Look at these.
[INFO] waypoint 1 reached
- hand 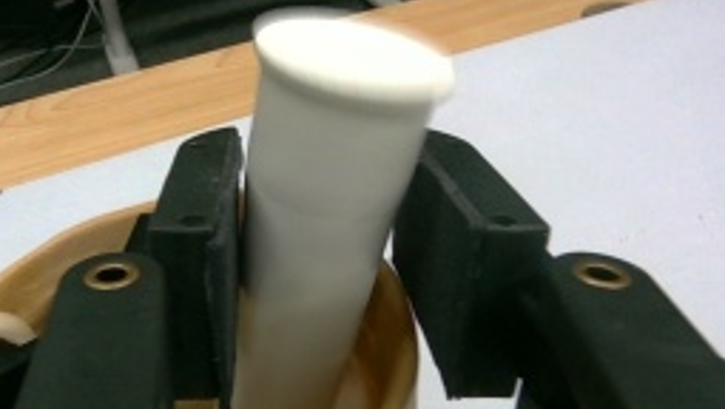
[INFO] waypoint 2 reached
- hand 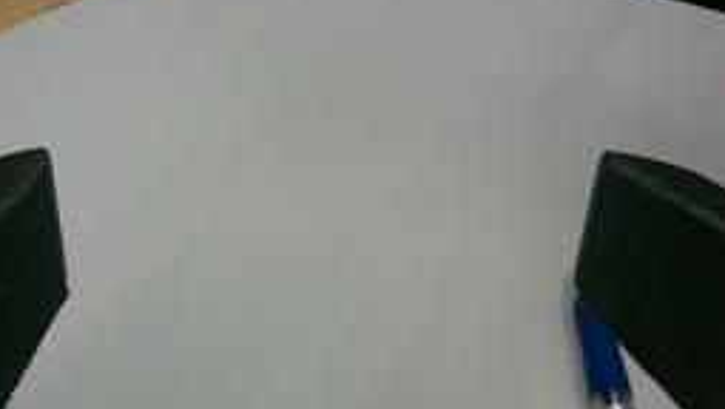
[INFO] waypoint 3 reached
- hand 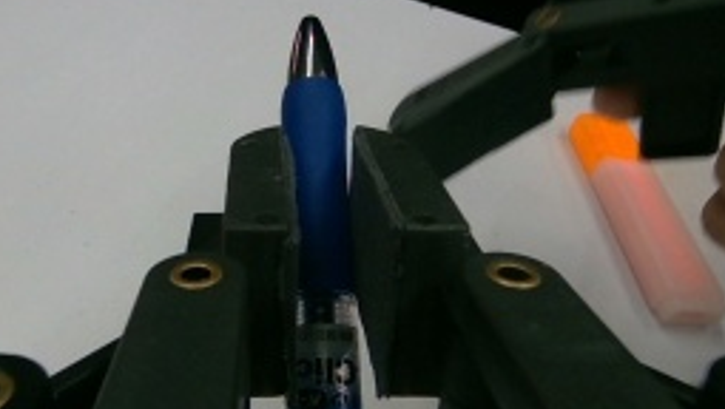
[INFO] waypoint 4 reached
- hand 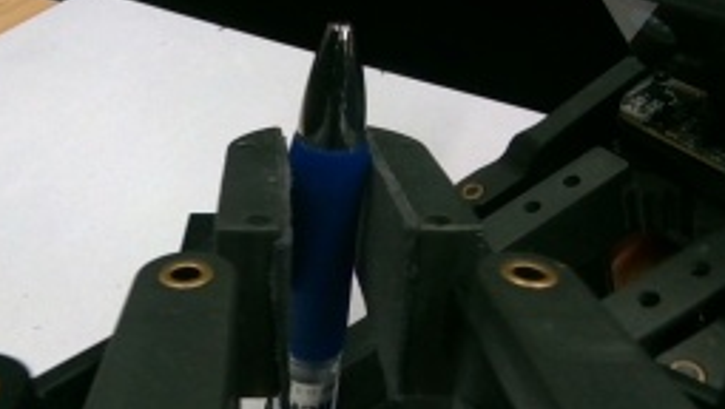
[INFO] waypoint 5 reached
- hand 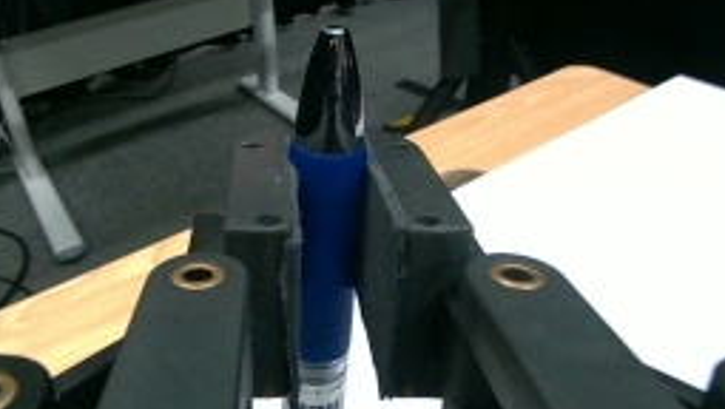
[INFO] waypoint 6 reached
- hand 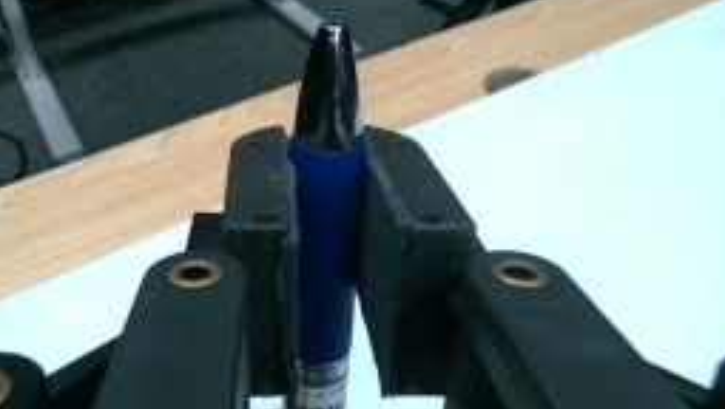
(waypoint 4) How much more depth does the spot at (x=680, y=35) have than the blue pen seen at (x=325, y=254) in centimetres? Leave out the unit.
3.9
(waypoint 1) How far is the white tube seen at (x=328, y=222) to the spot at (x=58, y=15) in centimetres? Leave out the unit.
175.0
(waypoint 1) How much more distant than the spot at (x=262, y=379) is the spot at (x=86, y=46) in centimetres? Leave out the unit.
152.6
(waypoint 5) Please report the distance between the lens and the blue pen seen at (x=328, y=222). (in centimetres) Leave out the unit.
10.0
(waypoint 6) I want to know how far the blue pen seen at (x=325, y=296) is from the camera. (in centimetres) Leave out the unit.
10.2
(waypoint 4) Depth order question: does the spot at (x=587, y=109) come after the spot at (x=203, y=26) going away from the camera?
no
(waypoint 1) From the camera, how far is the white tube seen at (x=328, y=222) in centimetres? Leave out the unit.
7.9
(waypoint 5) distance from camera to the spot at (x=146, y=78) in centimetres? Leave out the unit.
203.8
